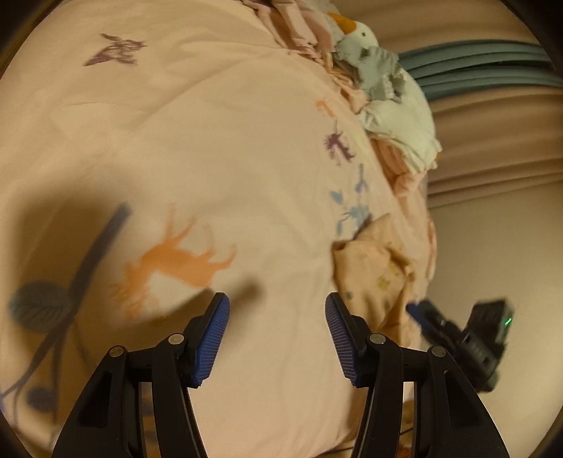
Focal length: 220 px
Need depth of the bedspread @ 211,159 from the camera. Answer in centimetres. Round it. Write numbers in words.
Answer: Fourteen centimetres.
